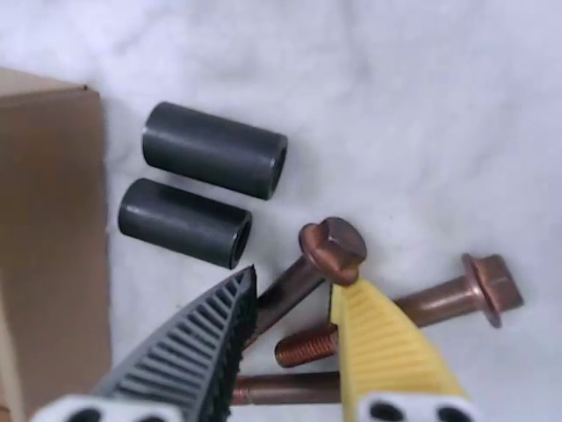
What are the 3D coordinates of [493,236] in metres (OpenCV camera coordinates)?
(0.073, 0.009, 0.137)

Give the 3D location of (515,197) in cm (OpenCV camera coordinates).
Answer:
(7.7, -0.4, 13.1)

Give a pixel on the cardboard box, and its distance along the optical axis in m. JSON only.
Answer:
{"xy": [44, 221], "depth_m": 0.130}

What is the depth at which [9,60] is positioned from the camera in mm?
136

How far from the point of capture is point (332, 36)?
0.119 m

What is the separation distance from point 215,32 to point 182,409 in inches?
4.08

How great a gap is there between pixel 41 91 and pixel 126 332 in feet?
0.357

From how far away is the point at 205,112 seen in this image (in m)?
0.133

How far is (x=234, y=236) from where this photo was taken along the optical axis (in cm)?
13.5

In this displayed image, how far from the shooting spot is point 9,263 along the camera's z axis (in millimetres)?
120

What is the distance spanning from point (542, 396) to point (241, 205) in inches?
5.73

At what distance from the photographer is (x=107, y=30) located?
0.422 ft

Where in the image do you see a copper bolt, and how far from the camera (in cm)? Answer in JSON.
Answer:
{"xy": [333, 249], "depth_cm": 12.5}

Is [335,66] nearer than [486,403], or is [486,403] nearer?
[335,66]

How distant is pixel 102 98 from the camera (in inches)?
5.48

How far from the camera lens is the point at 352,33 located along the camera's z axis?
0.386ft

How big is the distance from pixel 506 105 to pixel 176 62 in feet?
0.340

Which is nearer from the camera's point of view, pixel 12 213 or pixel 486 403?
pixel 12 213
